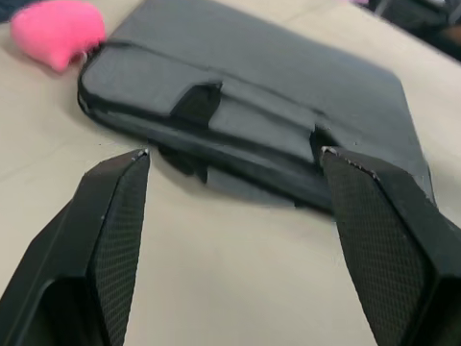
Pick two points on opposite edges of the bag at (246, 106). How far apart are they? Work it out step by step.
Physical size ≈ 38.3 cm
Endpoints: (101, 50), (429, 176)
Size in pixels = √((429 - 101)² + (176 - 50)²) = 351 px
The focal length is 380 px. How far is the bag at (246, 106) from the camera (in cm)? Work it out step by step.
Depth = focal length × physical size / size in pixels = 380 × 38.3 / 351 = 41.5 cm
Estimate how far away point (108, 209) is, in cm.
6.8
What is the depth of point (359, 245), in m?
0.08
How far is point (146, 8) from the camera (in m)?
0.49
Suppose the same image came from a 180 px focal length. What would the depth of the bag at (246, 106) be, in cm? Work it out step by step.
Depth = focal length × physical size / size in pixels = 180 × 38.3 / 351 = 19.6 cm
